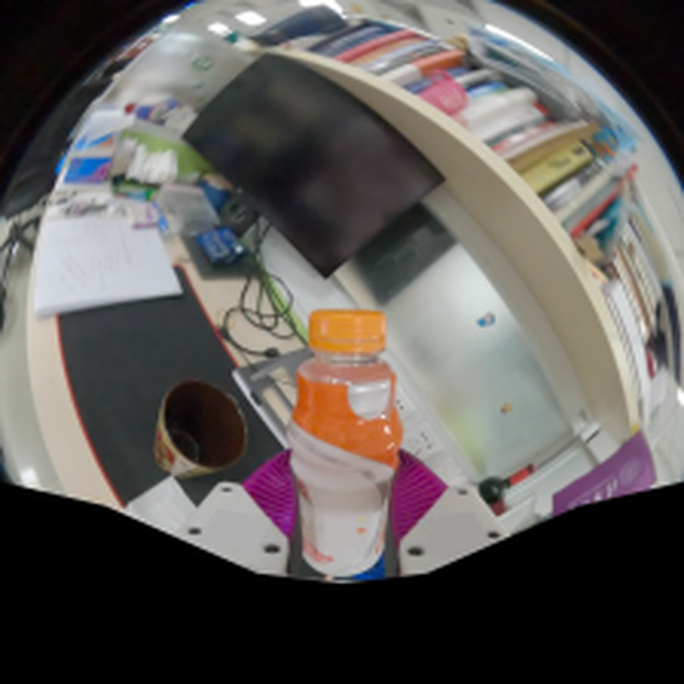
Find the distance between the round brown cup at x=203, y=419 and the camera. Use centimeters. 25.6
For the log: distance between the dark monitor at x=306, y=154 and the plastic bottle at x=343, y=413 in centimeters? 53.2
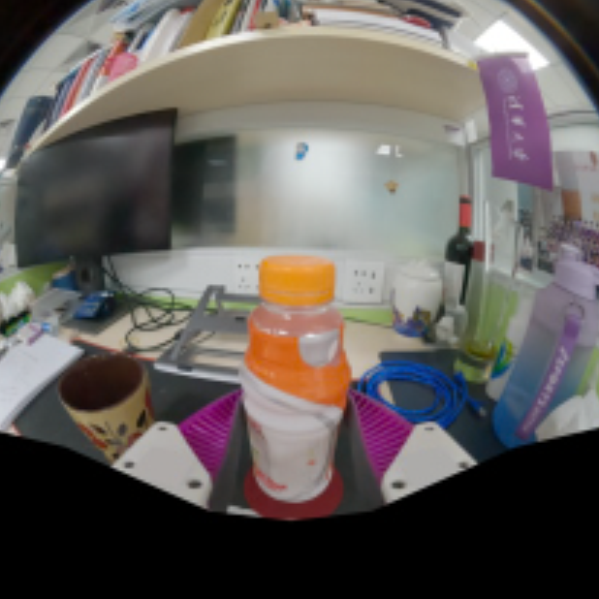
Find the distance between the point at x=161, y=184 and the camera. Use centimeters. 42.9
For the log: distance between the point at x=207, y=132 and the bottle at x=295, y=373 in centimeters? 56.4
